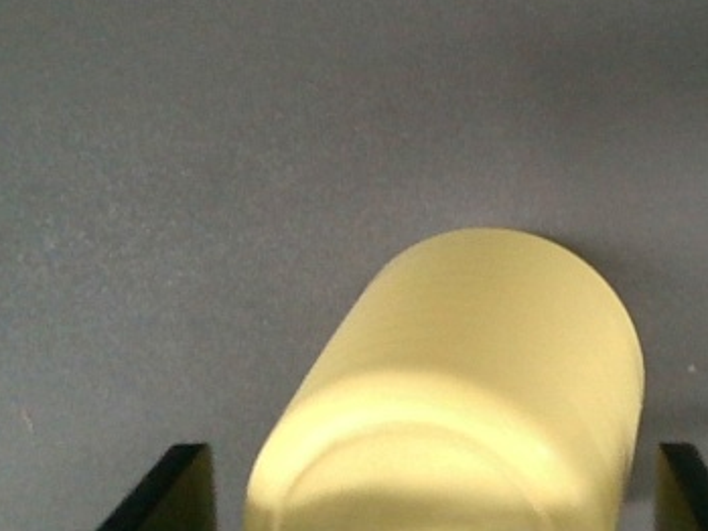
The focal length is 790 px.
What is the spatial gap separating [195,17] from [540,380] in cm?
13.1

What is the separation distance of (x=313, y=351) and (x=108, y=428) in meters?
0.06

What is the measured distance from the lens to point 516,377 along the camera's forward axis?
0.12 meters

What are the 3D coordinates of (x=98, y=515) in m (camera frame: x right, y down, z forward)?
(-0.067, 0.067, 0.229)

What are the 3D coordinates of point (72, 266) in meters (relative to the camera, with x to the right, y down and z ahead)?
(-0.072, 0.000, 0.218)

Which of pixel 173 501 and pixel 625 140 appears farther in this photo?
pixel 625 140

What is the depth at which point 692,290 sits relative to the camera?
18.7cm

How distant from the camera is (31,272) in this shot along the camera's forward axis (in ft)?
0.72

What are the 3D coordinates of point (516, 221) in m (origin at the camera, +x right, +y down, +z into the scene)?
(0.041, -0.011, 0.193)

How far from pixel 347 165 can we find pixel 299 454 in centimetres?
9.0

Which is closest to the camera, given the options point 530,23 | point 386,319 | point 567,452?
point 567,452

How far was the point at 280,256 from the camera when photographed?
0.20 metres

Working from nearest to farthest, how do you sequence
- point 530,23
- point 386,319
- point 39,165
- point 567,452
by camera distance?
point 567,452 → point 386,319 → point 530,23 → point 39,165

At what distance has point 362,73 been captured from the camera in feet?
0.64

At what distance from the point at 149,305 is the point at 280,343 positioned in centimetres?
3.6

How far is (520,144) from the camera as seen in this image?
18.9cm

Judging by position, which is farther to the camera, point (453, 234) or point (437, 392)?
point (453, 234)

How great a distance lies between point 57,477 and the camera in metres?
0.23

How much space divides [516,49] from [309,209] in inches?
2.57

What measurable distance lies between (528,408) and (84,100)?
14.7cm

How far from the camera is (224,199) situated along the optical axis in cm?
20.6

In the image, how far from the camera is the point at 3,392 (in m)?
0.23

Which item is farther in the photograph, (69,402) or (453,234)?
(69,402)
